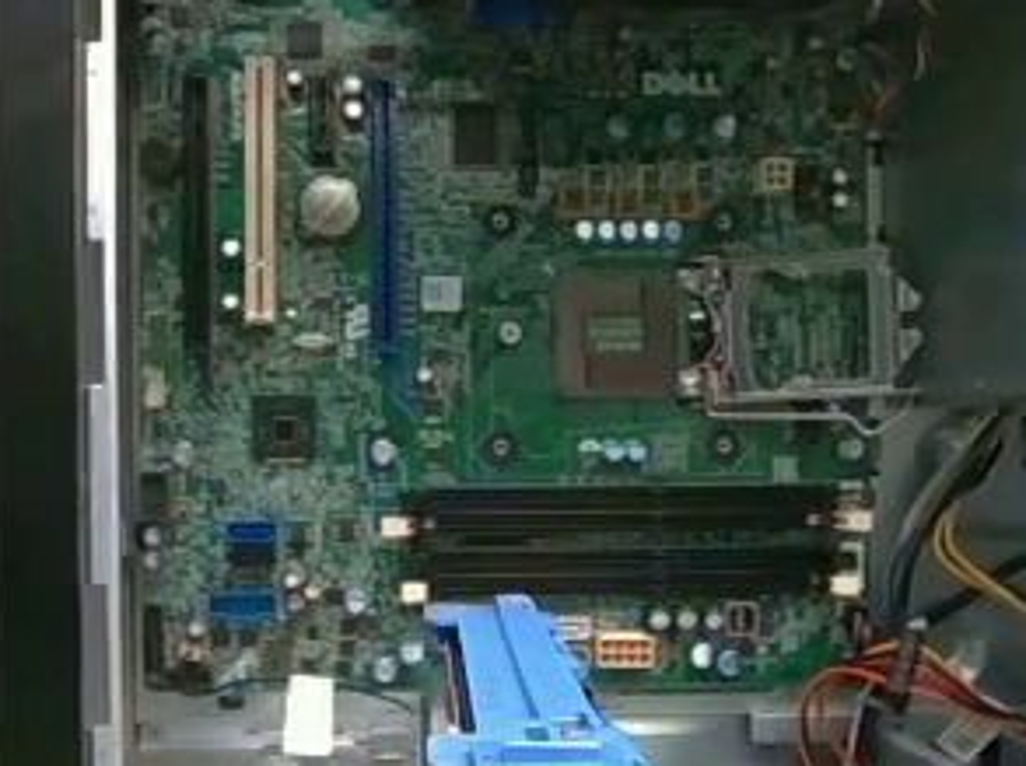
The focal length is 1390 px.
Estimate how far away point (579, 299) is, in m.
0.461
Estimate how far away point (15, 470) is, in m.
0.300
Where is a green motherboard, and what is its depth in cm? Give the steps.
Position in the image: (520, 309)
Endpoints: (141, 323), (898, 323)
Span in pixels = 898 − 141 = 757 px
Real span ≈ 24.6 cm
Depth = focal length × real span ÷ span in pixels = 1390 × 24.6 ÷ 757 = 45.2 cm
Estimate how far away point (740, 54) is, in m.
0.465
